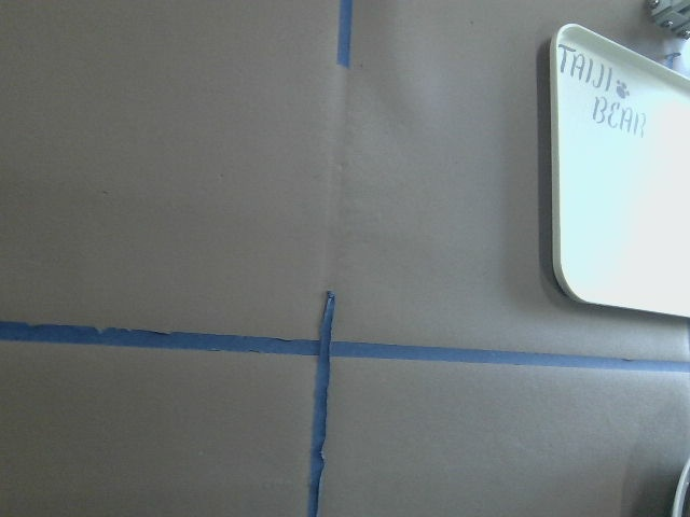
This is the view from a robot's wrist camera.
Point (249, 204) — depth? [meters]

0.324 m

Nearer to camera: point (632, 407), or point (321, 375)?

point (321, 375)

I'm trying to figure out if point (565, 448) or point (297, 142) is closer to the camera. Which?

point (297, 142)

